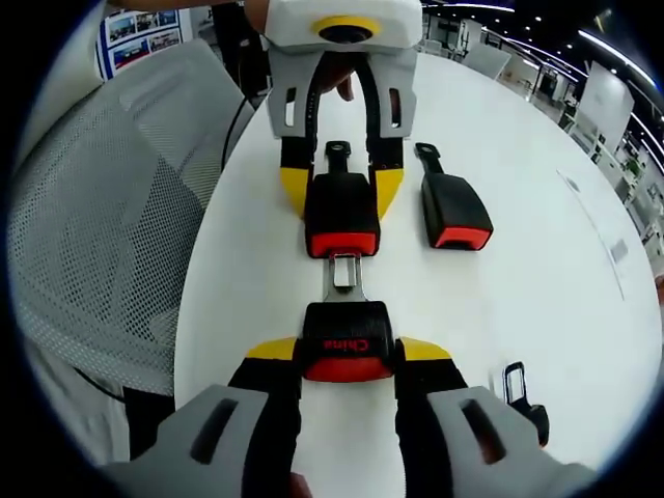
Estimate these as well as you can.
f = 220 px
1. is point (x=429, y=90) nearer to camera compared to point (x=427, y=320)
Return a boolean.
False
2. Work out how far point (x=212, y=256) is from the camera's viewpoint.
About 0.166 m.
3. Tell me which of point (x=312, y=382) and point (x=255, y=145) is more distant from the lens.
That's point (x=255, y=145).
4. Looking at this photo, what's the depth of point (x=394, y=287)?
0.152 m or so.
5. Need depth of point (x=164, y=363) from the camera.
It's 0.112 m away.
